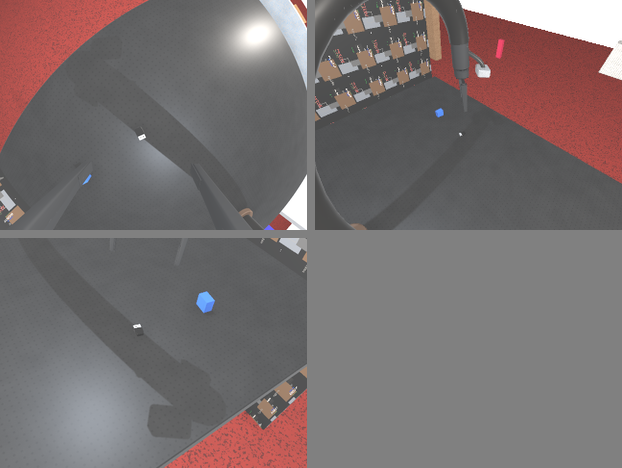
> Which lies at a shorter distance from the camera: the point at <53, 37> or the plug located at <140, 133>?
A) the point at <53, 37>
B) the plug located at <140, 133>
B) the plug located at <140, 133>
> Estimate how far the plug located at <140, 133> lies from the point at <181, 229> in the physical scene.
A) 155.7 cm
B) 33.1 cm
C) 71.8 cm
B) 33.1 cm
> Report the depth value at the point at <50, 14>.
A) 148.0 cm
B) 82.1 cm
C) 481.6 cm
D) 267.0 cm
B) 82.1 cm
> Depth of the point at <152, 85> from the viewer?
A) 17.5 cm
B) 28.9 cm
B) 28.9 cm
